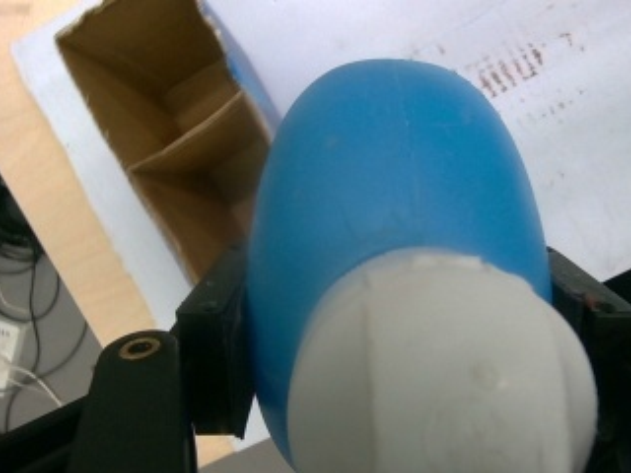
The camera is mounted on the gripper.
- What distance separates the bottle at (399, 186) from the camera, in inches?
- 2.9 inches.
- Order the point at (44, 363) and the box at (170, 148) by distance to the camera: which is closest?
- The box at (170, 148).
- The point at (30, 152) is how far from the camera, in inches?
- 19.4 inches.
- How far away from the viewer does the point at (594, 332) sit, in inches?
- 2.9 inches.
